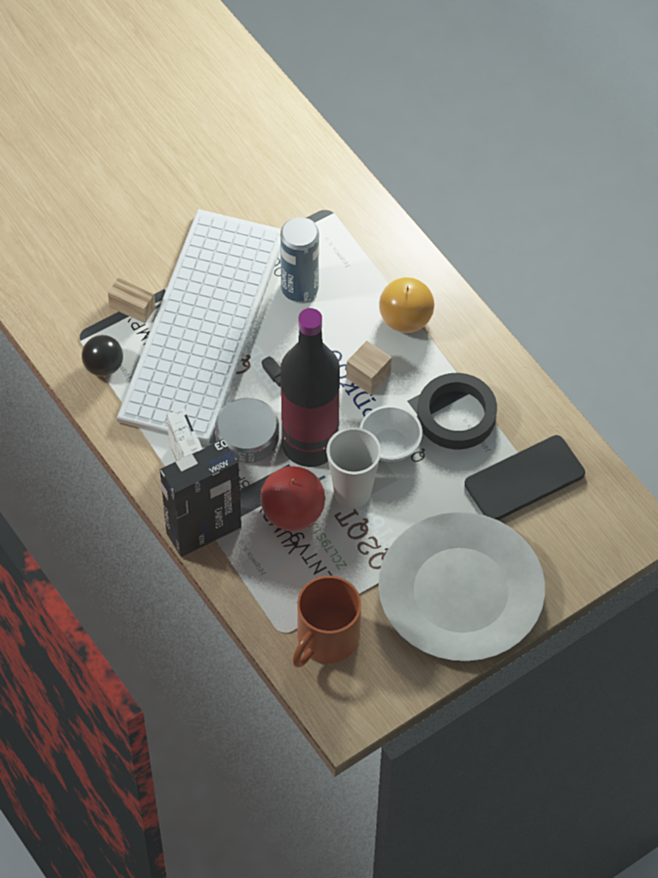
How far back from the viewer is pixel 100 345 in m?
3.222

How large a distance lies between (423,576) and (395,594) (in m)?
0.049

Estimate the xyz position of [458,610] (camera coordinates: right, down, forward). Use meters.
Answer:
(0.166, 0.220, 3.084)

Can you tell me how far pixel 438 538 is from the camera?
3.130m

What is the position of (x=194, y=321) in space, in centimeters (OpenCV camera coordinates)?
(-18.3, -16.0, 329.0)

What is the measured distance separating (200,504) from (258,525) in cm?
13.7

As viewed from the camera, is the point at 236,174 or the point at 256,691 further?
the point at 256,691

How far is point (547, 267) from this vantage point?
4.355 meters

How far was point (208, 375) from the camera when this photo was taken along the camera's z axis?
3.247 m

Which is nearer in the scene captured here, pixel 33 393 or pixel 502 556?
pixel 502 556

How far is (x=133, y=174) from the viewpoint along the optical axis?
11.291 ft

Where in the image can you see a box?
(201, 497)

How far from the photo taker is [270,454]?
3.198 meters

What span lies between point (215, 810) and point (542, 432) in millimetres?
961

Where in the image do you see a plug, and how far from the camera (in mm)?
(272, 369), 3252 mm

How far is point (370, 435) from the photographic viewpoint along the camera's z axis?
10.156ft

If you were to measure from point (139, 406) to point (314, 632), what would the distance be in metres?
0.438

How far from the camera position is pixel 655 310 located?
4.310 metres

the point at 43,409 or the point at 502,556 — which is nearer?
the point at 502,556
